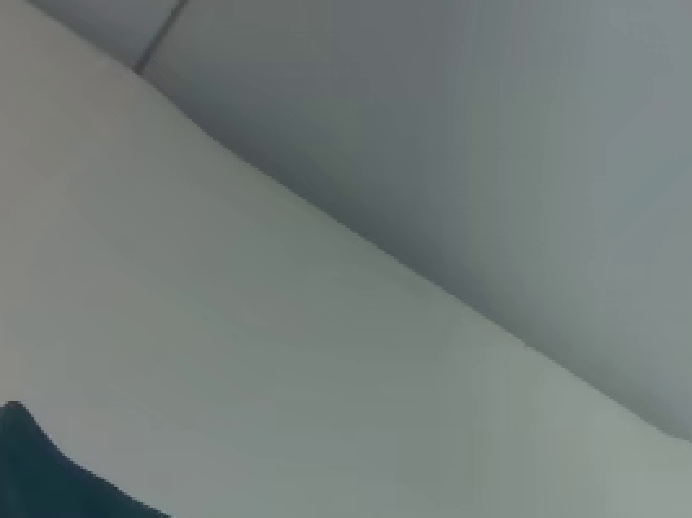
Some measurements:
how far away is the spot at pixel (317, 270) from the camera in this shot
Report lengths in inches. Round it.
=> About 30in.
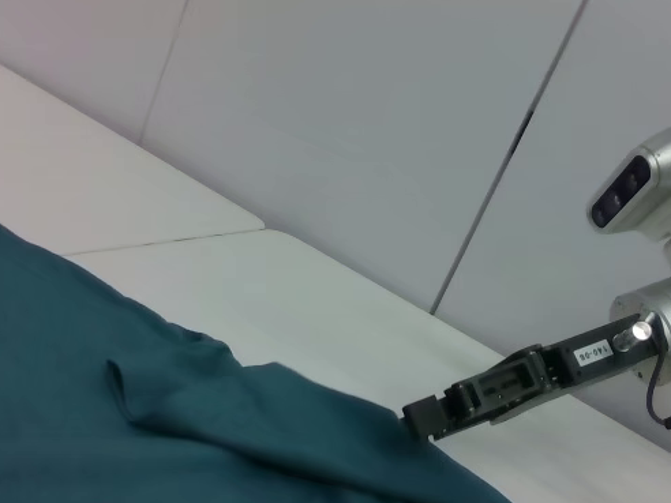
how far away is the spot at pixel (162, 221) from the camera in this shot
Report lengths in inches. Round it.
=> About 29in.
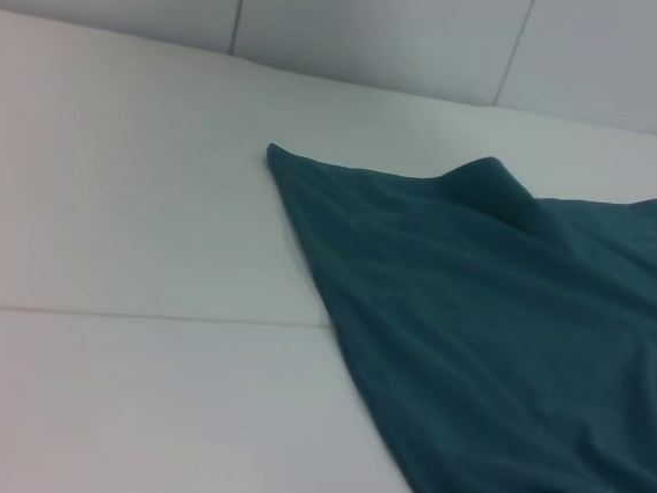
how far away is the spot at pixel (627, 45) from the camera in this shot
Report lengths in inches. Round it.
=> About 42in.
